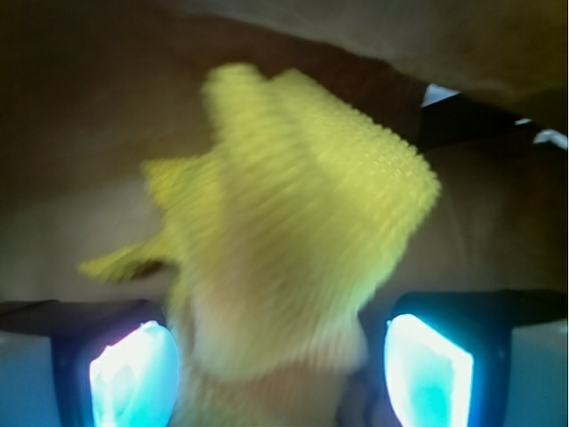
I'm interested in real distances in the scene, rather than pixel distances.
| spatial distance the spot at (44,154) to the spot at (28,162) | 0.5 cm |
| the spot at (28,277) distance from lens | 8.3 cm |
| the spot at (25,243) distance from lens | 8.4 cm |
